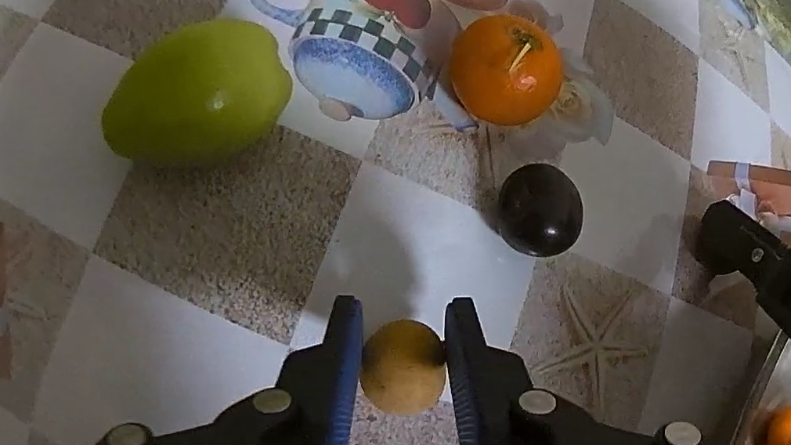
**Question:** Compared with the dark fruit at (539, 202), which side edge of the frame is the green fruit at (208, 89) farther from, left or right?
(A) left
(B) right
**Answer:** B

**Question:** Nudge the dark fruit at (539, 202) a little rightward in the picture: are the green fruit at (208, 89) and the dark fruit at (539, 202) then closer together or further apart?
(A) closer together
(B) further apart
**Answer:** B

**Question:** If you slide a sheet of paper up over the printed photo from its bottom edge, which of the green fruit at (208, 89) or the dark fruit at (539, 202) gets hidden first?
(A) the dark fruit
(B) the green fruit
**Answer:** A

